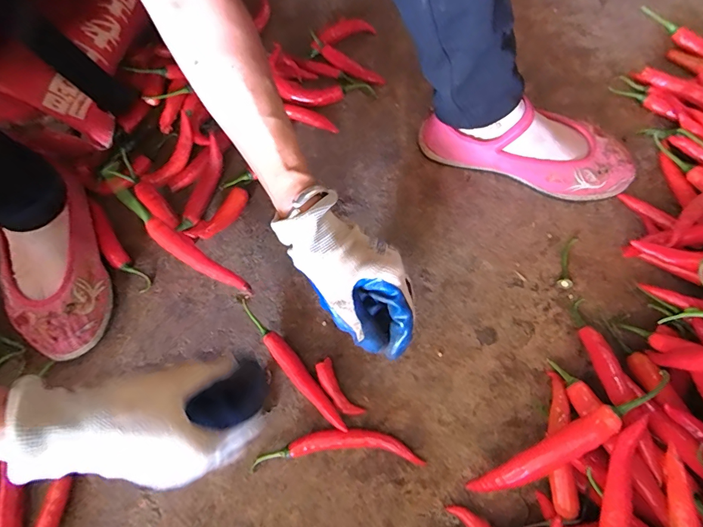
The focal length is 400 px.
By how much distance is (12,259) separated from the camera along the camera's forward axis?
0.425 metres

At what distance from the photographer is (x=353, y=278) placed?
1.035ft

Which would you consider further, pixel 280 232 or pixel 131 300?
pixel 131 300

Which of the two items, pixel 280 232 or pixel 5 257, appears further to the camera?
pixel 5 257

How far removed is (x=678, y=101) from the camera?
0.417 meters

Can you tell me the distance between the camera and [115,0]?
442mm

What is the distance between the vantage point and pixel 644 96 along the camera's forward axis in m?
0.444

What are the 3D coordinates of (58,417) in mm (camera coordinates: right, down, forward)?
(-165, 87, 242)

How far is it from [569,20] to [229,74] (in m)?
0.462

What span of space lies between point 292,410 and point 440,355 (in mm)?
155

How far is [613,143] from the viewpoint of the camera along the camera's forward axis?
1.323 feet

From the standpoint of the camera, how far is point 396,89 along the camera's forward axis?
50.2cm

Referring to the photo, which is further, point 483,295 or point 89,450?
point 483,295

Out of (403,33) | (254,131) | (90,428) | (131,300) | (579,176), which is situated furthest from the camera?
(403,33)

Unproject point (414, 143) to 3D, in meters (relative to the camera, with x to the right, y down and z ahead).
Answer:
(0.078, -0.143, 0.473)

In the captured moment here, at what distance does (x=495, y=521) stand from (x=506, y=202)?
0.314 metres

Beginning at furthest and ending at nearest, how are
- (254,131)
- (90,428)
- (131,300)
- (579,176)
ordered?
(131,300), (579,176), (254,131), (90,428)

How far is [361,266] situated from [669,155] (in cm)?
36.9

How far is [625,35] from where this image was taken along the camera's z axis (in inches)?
19.23

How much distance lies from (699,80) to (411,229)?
37.8 centimetres

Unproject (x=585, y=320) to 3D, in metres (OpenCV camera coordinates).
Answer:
(0.238, 0.058, 0.383)

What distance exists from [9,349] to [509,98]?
55.0 centimetres

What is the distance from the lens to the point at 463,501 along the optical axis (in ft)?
1.141
